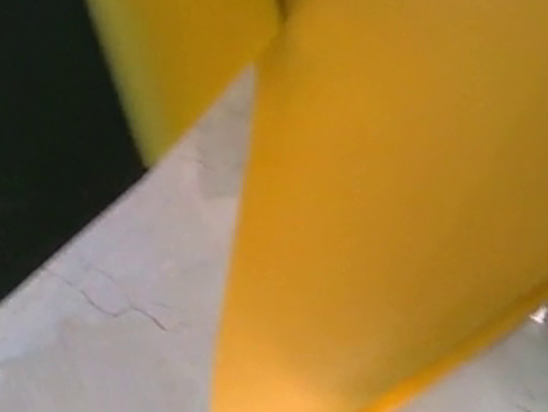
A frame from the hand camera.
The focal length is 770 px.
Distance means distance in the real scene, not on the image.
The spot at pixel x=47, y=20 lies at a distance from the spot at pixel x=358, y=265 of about 6.0 cm.
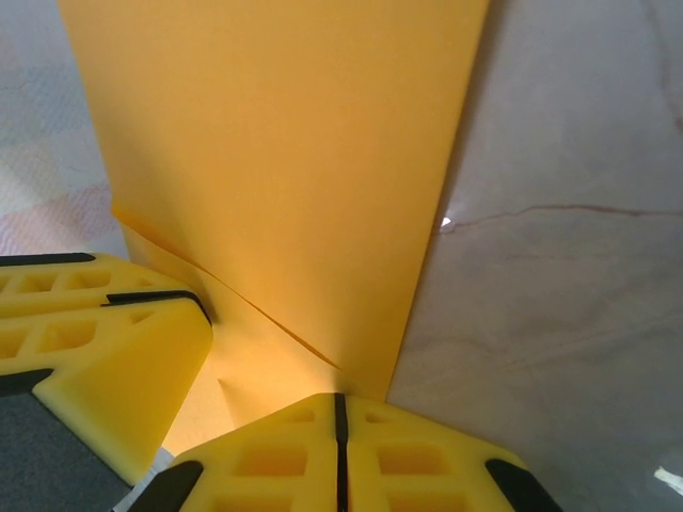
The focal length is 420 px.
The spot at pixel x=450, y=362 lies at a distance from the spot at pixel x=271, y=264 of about 4.0 cm.
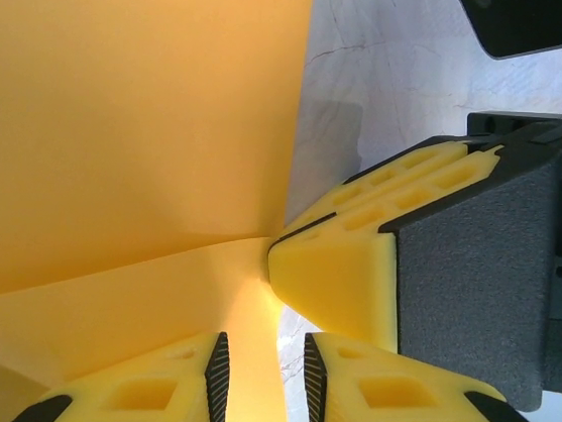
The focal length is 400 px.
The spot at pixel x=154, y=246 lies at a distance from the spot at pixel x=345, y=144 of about 7.5 cm.
